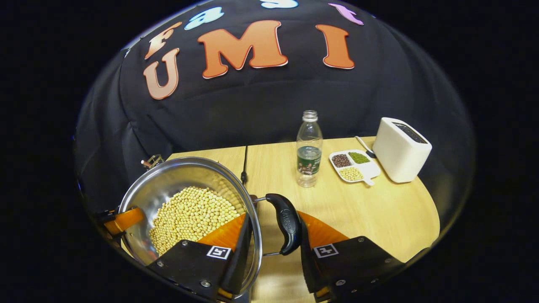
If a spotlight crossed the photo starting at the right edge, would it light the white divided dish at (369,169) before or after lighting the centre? before
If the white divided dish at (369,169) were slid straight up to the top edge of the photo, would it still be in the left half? no
